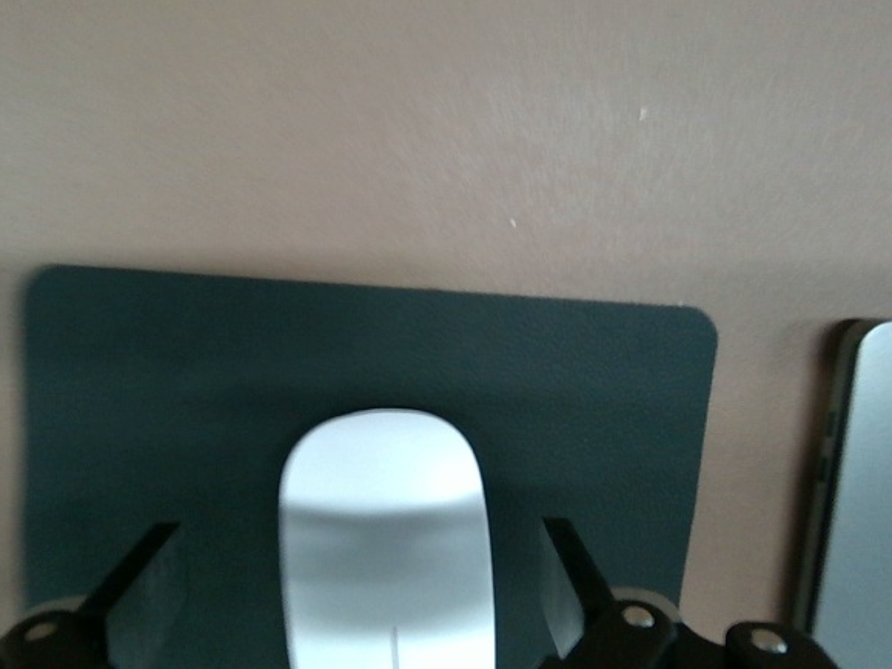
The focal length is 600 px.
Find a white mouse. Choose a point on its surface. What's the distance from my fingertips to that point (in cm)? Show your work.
Where the fingertips would meet: at (366, 531), depth ≈ 16.4 cm
White mouse: at (387, 547), depth ≈ 16.9 cm
Forward = object depth − fingertip depth = 16.9 − 16.4 = 0.5 cm
Right of the fingertips ≈ 0.6 cm
Down from the fingertips ≈ 0.7 cm
Straight-line distance = √(forward² + right² + down²) = √(0.5² + 0.6² + 0.7²) = 1.0 cm
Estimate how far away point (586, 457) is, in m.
0.188
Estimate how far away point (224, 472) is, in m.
0.181
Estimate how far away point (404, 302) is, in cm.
17.7
